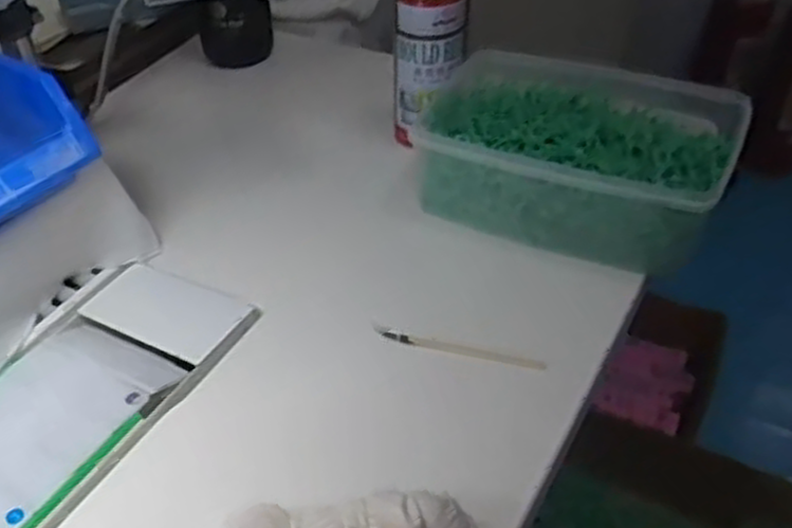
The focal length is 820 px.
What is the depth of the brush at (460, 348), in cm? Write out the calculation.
Edge pixels: (375, 331), (544, 369)
Actual span across the line of sight ≈ 13.1 cm
Apparent span = √((544 - 375)² + (369 - 331)²) = 173 px
Depth = focal length · actual span / apparent span = 820 · 13.1 / 173 = 62.1 cm
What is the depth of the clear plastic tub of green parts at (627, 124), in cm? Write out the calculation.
Edge pixels: (422, 111), (726, 190)
Actual span across the line of sight ≈ 27.9 cm
Apparent span = √((726 - 422)² + (190 - 111)²) = 314 px
Depth = focal length · actual span / apparent span = 820 · 27.9 / 314 = 72.9 cm
